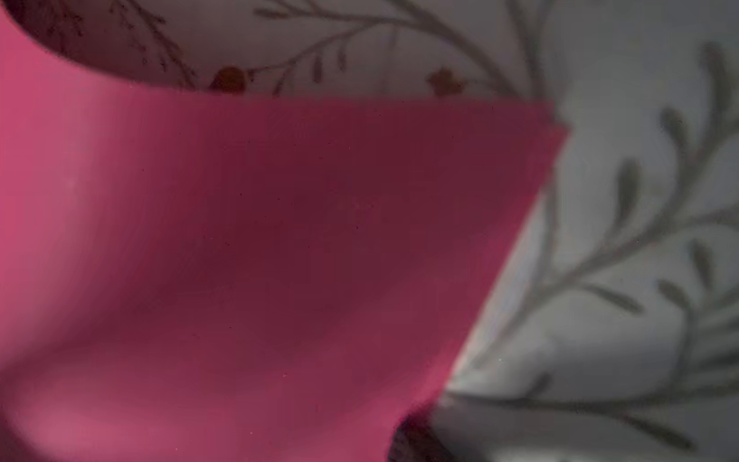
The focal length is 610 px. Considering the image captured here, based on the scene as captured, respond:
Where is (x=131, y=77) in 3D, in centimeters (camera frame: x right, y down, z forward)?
(-4.1, -2.4, 9.8)

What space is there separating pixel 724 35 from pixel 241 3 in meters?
0.055

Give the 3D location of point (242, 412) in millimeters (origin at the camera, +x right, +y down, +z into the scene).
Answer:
(-21, 27, 103)

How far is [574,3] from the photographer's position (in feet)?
0.243

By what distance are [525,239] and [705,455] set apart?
0.029m

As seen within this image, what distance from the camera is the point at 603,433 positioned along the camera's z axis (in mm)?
94

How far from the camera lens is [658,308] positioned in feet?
0.280

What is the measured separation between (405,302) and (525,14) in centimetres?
3.9

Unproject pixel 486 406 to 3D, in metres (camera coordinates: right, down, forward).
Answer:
(0.014, 0.022, 0.099)

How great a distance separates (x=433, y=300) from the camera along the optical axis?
92 mm

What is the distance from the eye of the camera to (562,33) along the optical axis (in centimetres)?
7.6

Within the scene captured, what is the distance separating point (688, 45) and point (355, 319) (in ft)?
0.164

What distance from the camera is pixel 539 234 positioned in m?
0.086

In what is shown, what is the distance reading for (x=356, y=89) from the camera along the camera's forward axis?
0.086 metres

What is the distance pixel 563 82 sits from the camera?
0.078m

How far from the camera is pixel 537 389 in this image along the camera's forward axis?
95 millimetres

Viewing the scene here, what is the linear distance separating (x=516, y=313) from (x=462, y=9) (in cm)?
3.8

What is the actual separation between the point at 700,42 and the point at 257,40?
0.051 metres
